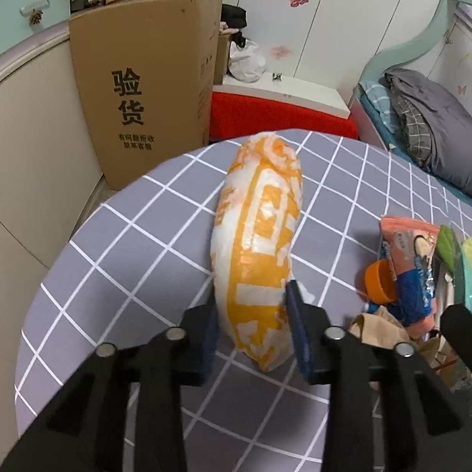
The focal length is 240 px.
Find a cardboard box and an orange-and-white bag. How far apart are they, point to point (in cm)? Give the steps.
Cardboard box: at (147, 99), depth ≈ 60.7 cm
Orange-and-white bag: at (259, 241), depth ≈ 10.6 cm
Offset across the image ≈ 52.9 cm
Depth offset = 60.7 - 10.6 = 50.1 cm
Distance = √(offset across the image² + depth offset²) = √(52.9² + 50.1²) = 72.9 cm
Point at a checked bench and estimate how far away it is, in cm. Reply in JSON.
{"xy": [128, 249], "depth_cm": 13.3}
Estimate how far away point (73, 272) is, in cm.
11.6
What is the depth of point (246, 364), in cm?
11.0
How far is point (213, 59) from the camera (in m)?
0.684
